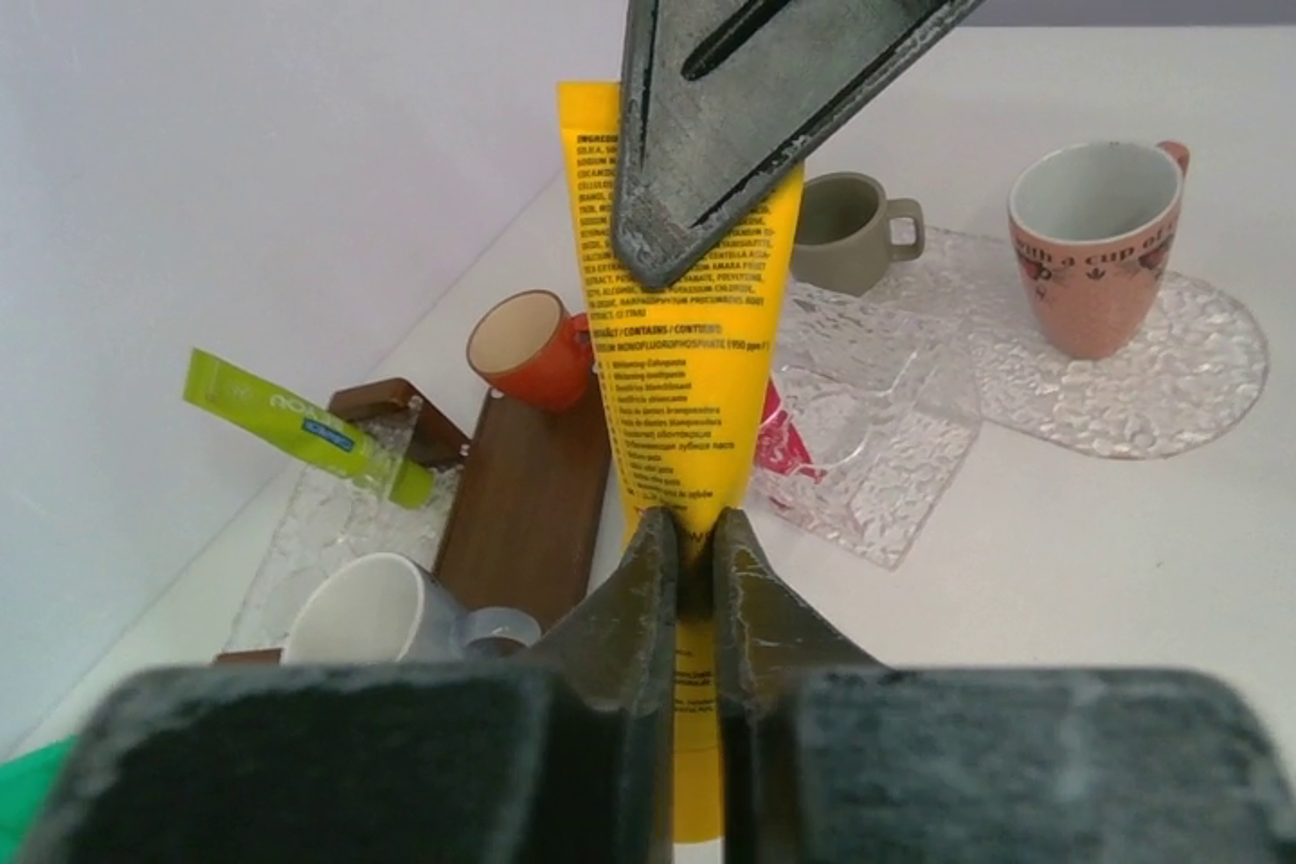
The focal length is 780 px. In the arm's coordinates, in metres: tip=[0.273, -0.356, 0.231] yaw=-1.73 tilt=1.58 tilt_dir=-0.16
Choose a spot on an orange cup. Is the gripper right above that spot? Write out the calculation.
Orange cup: pixel (526, 346)
Going straight down, the gripper lands at: (699, 526)
Error right in the picture ≈ -0.168 m
Error up in the picture ≈ 0.250 m
Picture right, in the arm's axes = (cos(yaw), sin(yaw)) = (cos(-1.73), sin(-1.73)) = (-0.159, -0.987)
Picture up, in the arm's axes = (-sin(yaw), cos(yaw)) = (0.987, -0.159)
Move = error right × picture right + error up × picture up = -0.168 × (-0.159, -0.987) + 0.250 × (0.987, -0.159) = (0.273, 0.126) m
Goal = tip + move = (0.273, -0.356) + (0.273, 0.126) = (0.546, -0.230) m
Length of the move = √(0.273² + 0.126²) = 0.301 m
Lined up (within 0.02 m)? 0.301 ≥ 0.02, so no
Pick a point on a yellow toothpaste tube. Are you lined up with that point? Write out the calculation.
Yellow toothpaste tube: pixel (679, 337)
Going straight down, the gripper lands at: (699, 526)
Error right in the picture ≈ 0.007 m (measured in the arm's xy plane; from this camera angle, the point appears left of the landing spot)
Error up in the picture ≈ 0.019 m
Picture right, in the arm's axes = (cos(yaw), sin(yaw)) = (cos(-1.73), sin(-1.73)) = (-0.159, -0.987)
Picture up, in the arm's axes = (-sin(yaw), cos(yaw)) = (0.987, -0.159)
Move = error right × picture right + error up × picture up = 0.007 × (-0.159, -0.987) + 0.019 × (0.987, -0.159) = (0.018, -0.010) m
Goal = tip + move = (0.273, -0.356) + (0.018, -0.010) = (0.291, -0.366) m
Length of the move = √(0.018² + (-0.010)²) = 0.021 m
Lined up (within 0.02 m)? 0.021 ≥ 0.02, so no
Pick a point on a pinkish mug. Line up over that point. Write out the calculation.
Pinkish mug: pixel (1098, 193)
Going straight down, the gripper lands at: (699, 526)
Error right in the picture ≈ 0.143 m
Error up in the picture ≈ 0.231 m
Picture right, in the arm's axes = (cos(yaw), sin(yaw)) = (cos(-1.73), sin(-1.73)) = (-0.159, -0.987)
Picture up, in the arm's axes = (-sin(yaw), cos(yaw)) = (0.987, -0.159)
Move = error right × picture right + error up × picture up = 0.143 × (-0.159, -0.987) + 0.231 × (0.987, -0.159) = (0.205, -0.178) m
Goal = tip + move = (0.273, -0.356) + (0.205, -0.178) = (0.478, -0.534) m
Length of the move = √(0.205² + (-0.178)²) = 0.271 m
Lined up before moving (within 0.02 m)? 0.271 ≥ 0.02, so no
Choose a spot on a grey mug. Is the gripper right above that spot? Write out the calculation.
Grey mug: pixel (848, 251)
Going straight down, the gripper lands at: (699, 526)
Error right in the picture ≈ 0.025 m
Error up in the picture ≈ 0.269 m
Picture right, in the arm's axes = (cos(yaw), sin(yaw)) = (cos(-1.73), sin(-1.73)) = (-0.159, -0.987)
Picture up, in the arm's axes = (-sin(yaw), cos(yaw)) = (0.987, -0.159)
Move = error right × picture right + error up × picture up = 0.025 × (-0.159, -0.987) + 0.269 × (0.987, -0.159) = (0.262, -0.067) m
Goal = tip + move = (0.273, -0.356) + (0.262, -0.067) = (0.535, -0.423) m
Length of the move = √(0.262² + (-0.067)²) = 0.270 m
Lined up (within 0.02 m)? 0.270 ≥ 0.02, so no
